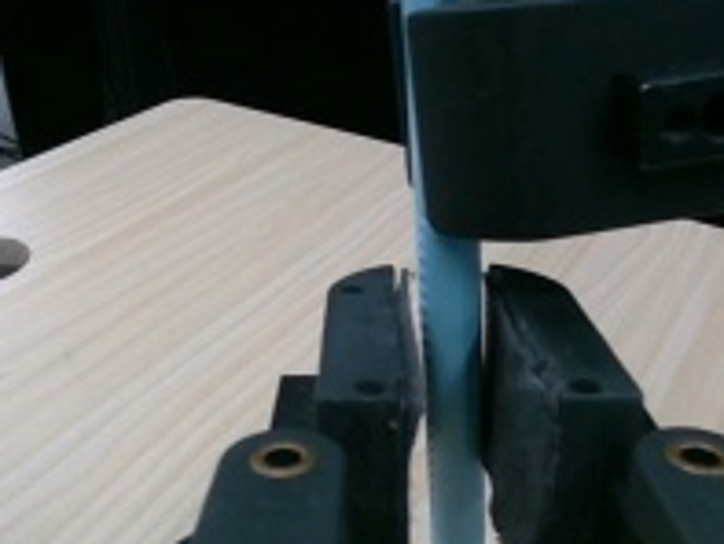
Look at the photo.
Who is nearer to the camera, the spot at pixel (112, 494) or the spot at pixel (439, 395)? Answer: spot at pixel (439, 395)
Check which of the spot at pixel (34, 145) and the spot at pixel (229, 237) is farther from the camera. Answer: spot at pixel (34, 145)
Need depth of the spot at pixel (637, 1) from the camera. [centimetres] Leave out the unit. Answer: 7.3
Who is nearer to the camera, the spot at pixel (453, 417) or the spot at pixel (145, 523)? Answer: spot at pixel (453, 417)
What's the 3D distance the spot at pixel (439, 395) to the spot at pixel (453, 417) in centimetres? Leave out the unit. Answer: 0.3
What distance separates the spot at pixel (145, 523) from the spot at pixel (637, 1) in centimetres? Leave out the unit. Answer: 24.4
